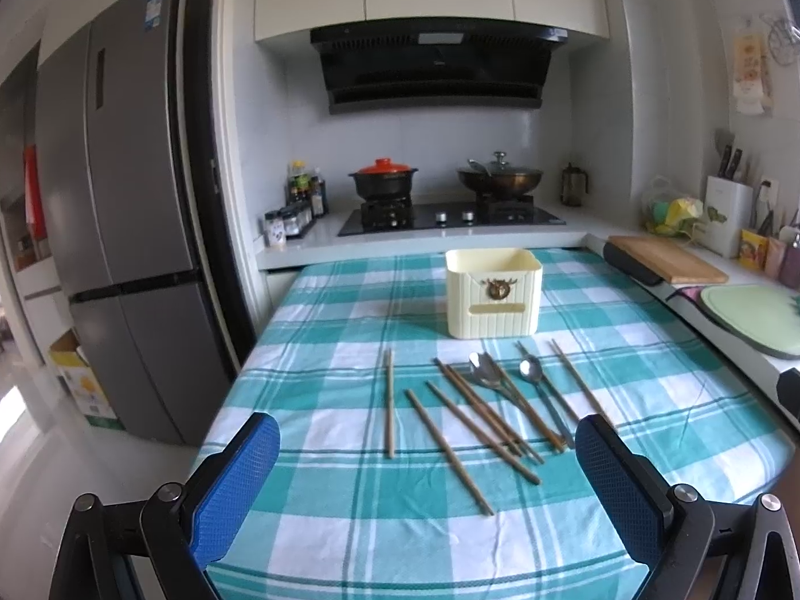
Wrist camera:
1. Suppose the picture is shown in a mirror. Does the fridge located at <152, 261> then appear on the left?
no
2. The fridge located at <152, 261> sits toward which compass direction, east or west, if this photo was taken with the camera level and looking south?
east
